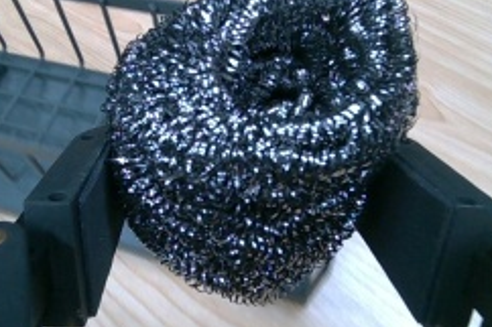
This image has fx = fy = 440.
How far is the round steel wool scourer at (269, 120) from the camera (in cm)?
8.0
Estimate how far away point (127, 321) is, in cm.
22.6
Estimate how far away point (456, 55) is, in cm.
30.5
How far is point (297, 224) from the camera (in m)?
0.073
